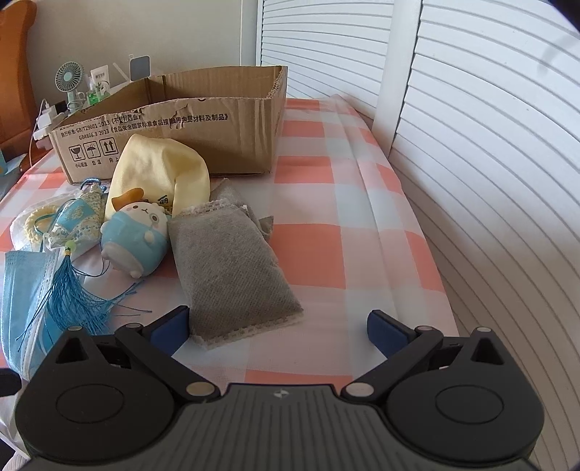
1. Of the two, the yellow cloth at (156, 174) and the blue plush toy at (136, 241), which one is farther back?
the yellow cloth
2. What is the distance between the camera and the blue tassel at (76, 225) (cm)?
roughly 16 centimetres
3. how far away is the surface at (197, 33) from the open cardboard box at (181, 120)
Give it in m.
roughly 0.89 metres
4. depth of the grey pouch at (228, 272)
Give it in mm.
roughly 146 millimetres
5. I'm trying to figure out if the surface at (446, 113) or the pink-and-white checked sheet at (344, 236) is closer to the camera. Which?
the pink-and-white checked sheet at (344, 236)
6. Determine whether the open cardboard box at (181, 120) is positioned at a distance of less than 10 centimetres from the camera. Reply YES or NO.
NO
